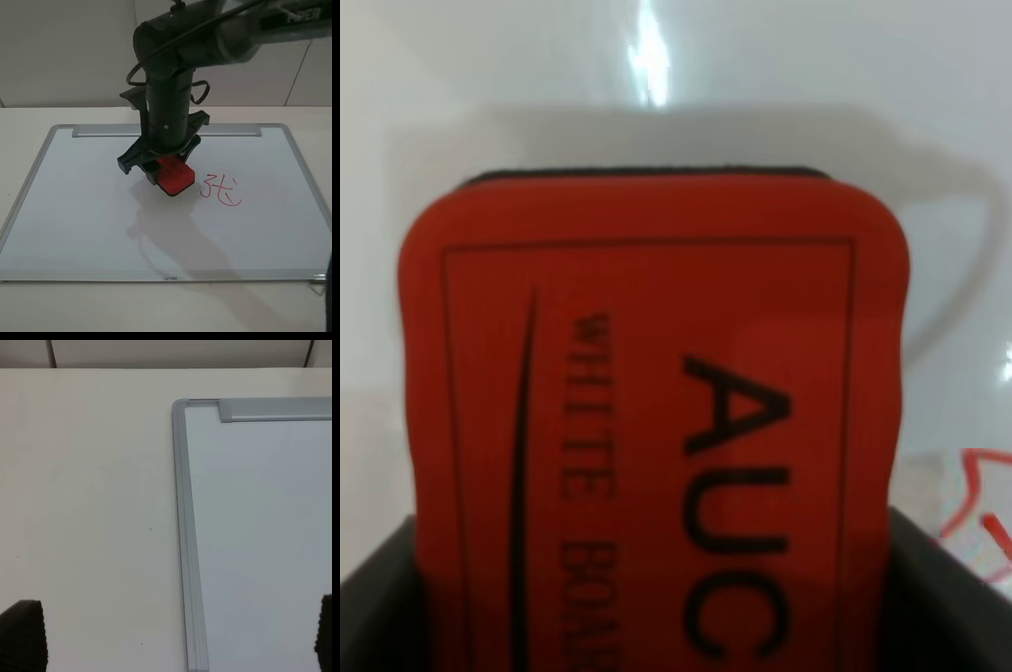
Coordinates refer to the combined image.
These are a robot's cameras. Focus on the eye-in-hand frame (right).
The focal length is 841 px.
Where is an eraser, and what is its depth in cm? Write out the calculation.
Pixel: (654, 422)
Opposite edges: (407, 420), (899, 420)
Apparent span = 899 - 407 = 492 px
Real span ~ 5.3 cm
Depth = focal length * real span / apparent span = 841 * 5.3 / 492 = 9.1 cm
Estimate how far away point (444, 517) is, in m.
0.093
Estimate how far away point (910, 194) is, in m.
0.182
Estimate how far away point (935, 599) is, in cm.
8.8
